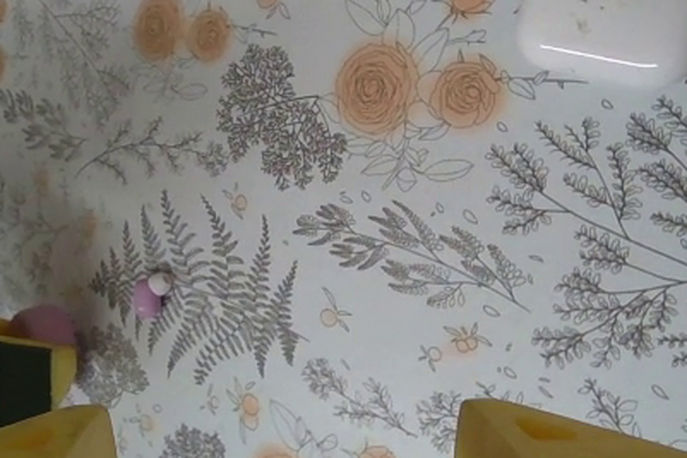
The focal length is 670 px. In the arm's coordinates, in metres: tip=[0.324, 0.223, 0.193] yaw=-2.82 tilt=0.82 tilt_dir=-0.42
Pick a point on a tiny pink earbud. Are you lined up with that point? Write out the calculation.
Tiny pink earbud: pixel (148, 297)
Going straight down, the gripper lands at: (599, 306)
Offset right in the picture ≈ -0.225 m
Offset up in the picture ≈ -0.006 m
Picture right, in the arm's axes = (cos(yaw), sin(yaw)) = (cos(-2.82), sin(-2.82)) = (-0.949, -0.316)
Picture up, in the arm's axes = (-sin(yaw), cos(yaw)) = (0.316, -0.949)
Move = offset right × picture right + offset up × picture up = -0.225 × (-0.949, -0.316) + (-0.006) × (0.316, -0.949) = (0.212, 0.077) m
Target = tip + move = (0.324, 0.223) + (0.212, 0.077) = (0.536, 0.300) m
Distance to move = √(0.212² + 0.077²) = 0.226 m
Lined up (within 0.02 m)? 0.226 ≥ 0.02, so no
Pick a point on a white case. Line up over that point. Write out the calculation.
White case: pixel (621, 6)
Going straight down, the gripper lands at: (599, 306)
Offset right in the picture ≈ 0.018 m
Offset up in the picture ≈ 0.097 m
Picture right, in the arm's axes = (cos(yaw), sin(yaw)) = (cos(-2.82), sin(-2.82)) = (-0.949, -0.316)
Picture up, in the arm's axes = (-sin(yaw), cos(yaw)) = (0.316, -0.949)
Move = offset right × picture right + offset up × picture up = 0.018 × (-0.949, -0.316) + 0.097 × (0.316, -0.949) = (0.014, -0.098) m
Target = tip + move = (0.324, 0.223) + (0.014, -0.098) = (0.338, 0.125) m
Distance to move = √(0.014² + (-0.098)²) = 0.099 m
Lined up before the move (within 0.02 m)? 0.099 ≥ 0.02, so no
